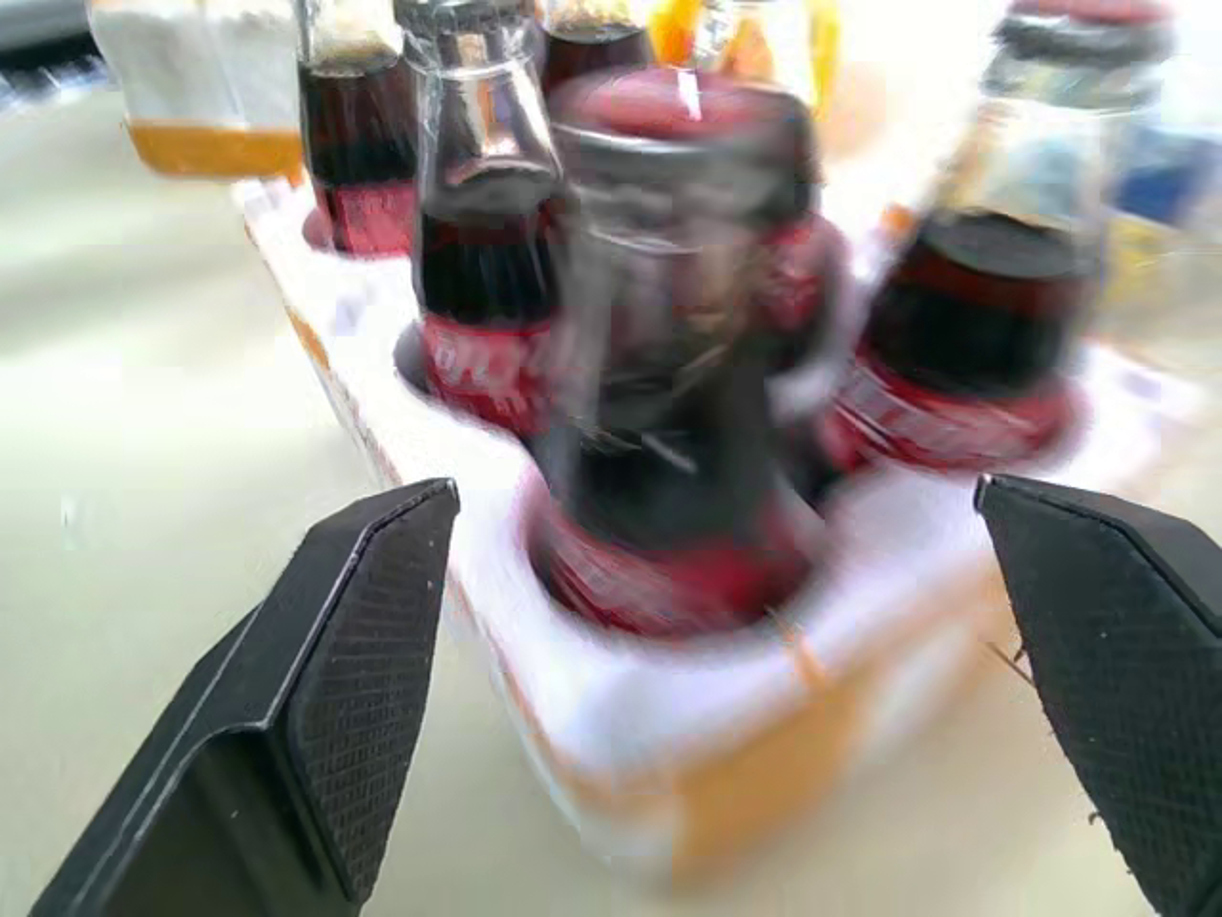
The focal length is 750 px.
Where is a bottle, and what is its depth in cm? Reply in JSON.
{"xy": [673, 530], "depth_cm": 12.1}
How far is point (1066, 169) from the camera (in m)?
0.129
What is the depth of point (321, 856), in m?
0.064
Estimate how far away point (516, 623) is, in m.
0.134
